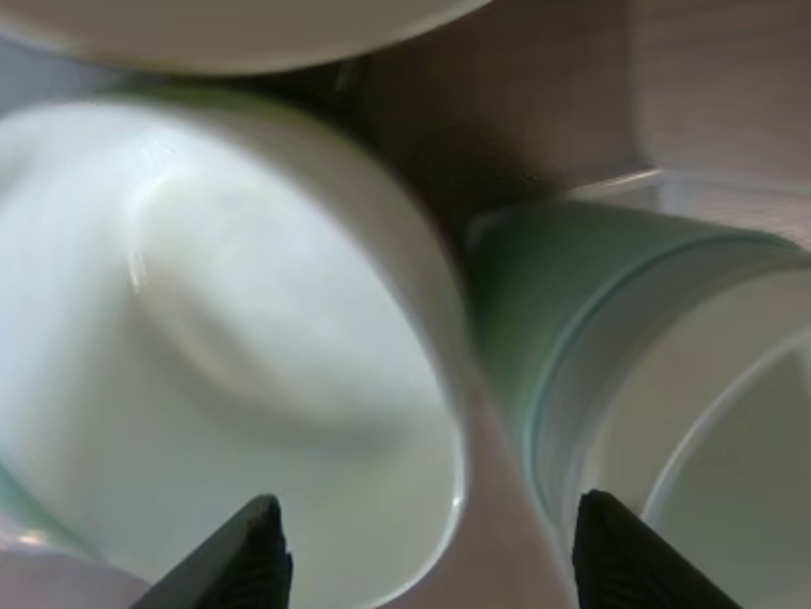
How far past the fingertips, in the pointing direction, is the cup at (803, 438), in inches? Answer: 1.3 inches
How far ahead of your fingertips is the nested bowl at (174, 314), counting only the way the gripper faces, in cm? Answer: 8.8 centimeters
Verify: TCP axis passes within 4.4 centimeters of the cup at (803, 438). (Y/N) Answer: N
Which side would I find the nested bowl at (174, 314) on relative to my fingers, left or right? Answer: Left
